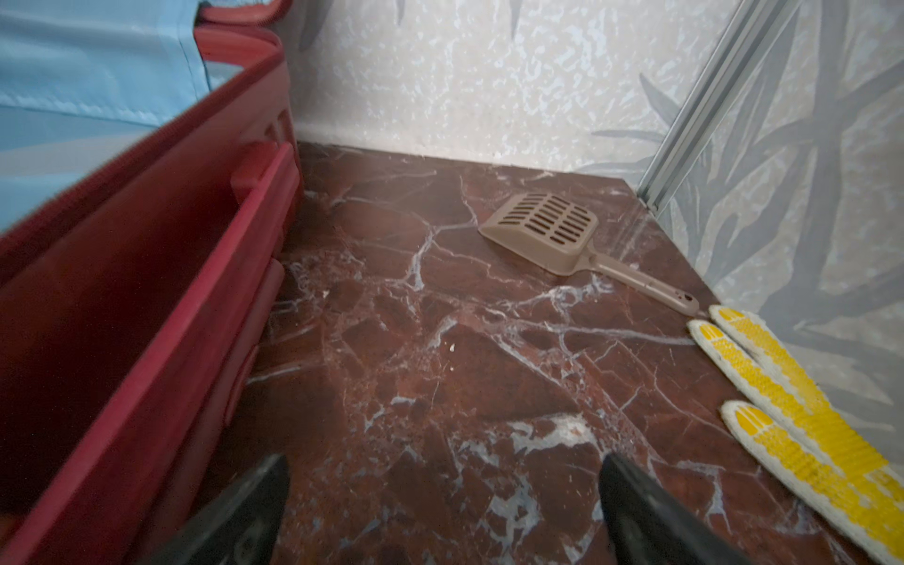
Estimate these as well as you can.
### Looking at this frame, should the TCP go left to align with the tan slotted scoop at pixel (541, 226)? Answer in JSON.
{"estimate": false}

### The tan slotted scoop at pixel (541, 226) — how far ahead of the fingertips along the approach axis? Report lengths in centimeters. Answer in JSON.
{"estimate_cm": 21.8}

